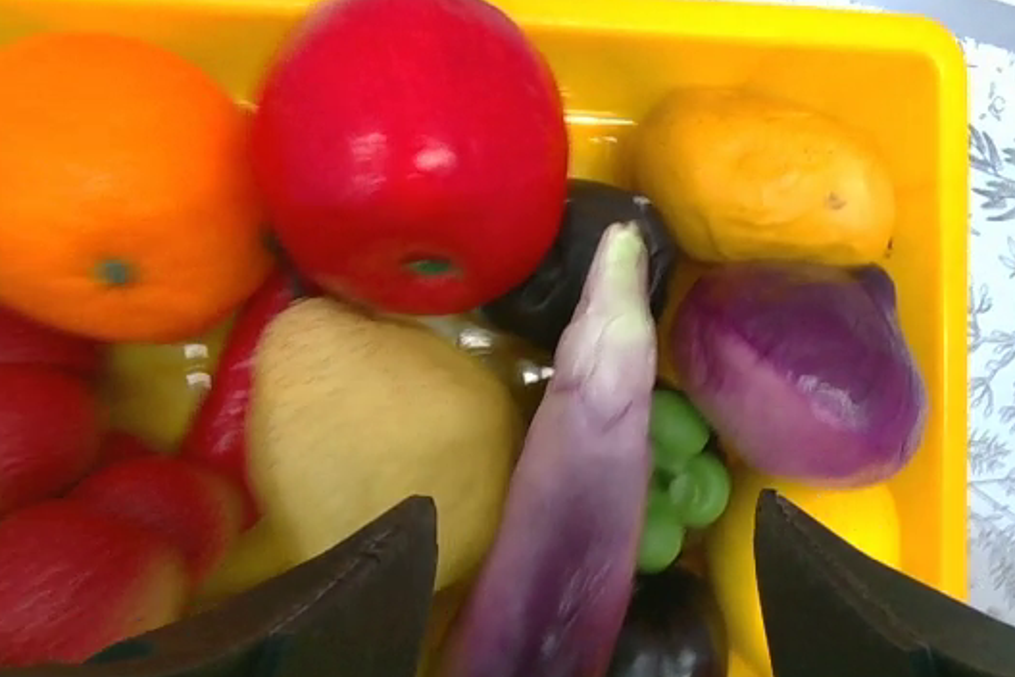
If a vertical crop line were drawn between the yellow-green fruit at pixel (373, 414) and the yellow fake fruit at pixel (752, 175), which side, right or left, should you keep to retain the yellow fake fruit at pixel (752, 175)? right
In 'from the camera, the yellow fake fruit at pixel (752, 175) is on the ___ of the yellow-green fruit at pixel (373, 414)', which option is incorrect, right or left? left
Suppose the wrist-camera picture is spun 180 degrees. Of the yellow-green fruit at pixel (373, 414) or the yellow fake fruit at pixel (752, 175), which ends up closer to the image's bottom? the yellow fake fruit
